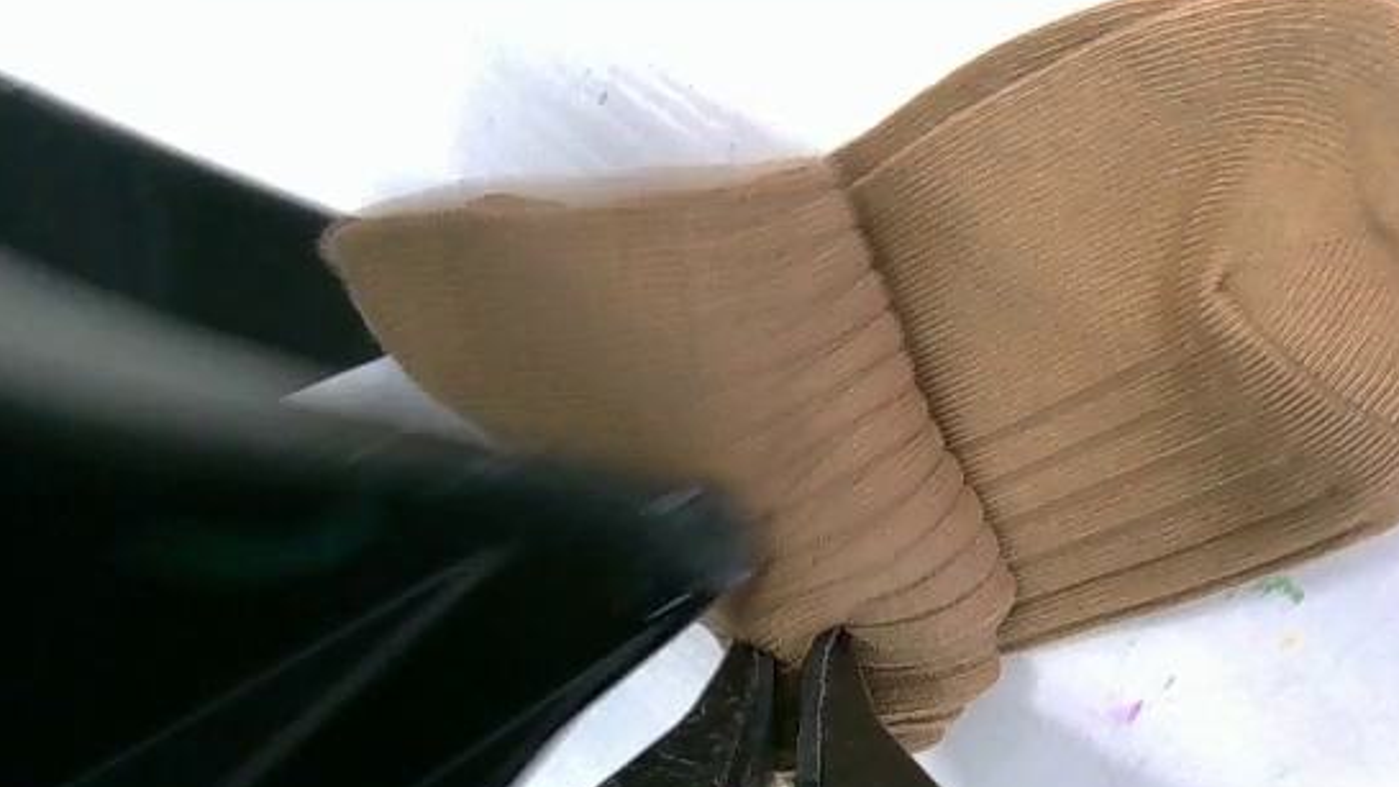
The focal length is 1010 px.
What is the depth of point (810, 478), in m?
0.130
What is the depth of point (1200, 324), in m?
0.131
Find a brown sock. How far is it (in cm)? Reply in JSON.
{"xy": [1128, 329], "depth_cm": 13.9}
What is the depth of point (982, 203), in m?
0.138
